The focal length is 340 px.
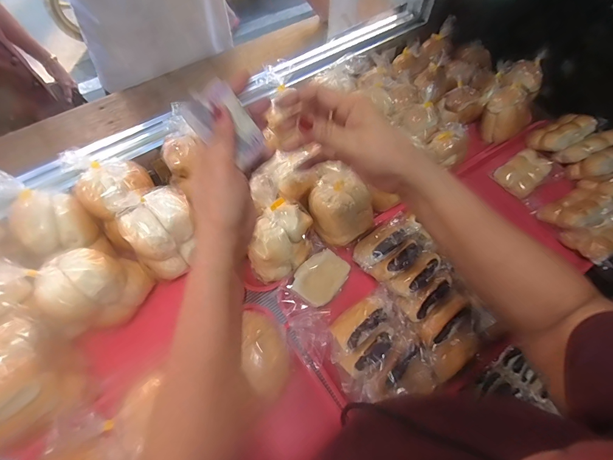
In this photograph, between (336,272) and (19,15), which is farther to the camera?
(19,15)

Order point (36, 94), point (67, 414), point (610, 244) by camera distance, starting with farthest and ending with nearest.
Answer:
1. point (36, 94)
2. point (610, 244)
3. point (67, 414)

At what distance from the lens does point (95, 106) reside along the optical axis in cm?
70.1

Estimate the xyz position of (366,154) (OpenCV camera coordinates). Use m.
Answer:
(0.052, -0.065, 0.297)

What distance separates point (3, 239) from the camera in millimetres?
509

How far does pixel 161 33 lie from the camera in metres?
0.728

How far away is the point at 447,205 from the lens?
31.1 cm

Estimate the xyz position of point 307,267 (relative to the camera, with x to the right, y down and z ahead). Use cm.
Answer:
(0.2, 6.4, 58.9)

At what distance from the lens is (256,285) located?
2.001ft

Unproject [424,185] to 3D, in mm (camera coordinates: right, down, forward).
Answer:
(106, -39, 307)

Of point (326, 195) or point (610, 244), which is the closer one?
point (326, 195)

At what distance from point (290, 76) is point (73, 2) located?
0.499 metres

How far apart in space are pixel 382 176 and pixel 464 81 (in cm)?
55.8

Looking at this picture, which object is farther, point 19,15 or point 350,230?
point 19,15

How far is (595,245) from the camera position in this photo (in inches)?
25.02

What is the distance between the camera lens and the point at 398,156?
29.5 centimetres

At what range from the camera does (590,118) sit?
2.409 feet

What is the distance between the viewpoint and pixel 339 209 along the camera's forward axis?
54.8cm

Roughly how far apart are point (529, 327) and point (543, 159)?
0.577 m

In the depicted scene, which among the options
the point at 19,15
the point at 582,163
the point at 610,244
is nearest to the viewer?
the point at 610,244

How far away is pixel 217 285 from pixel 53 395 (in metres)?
0.375

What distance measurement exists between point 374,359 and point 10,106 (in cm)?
77.1

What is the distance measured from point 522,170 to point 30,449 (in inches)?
38.97
